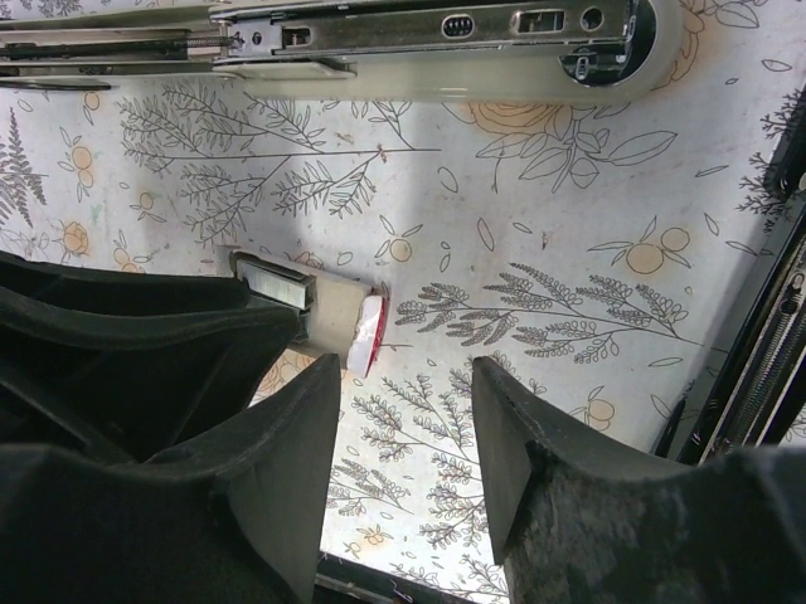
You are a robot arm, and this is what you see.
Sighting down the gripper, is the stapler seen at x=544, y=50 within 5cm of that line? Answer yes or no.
No
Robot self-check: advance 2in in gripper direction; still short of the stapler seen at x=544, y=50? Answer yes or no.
Yes
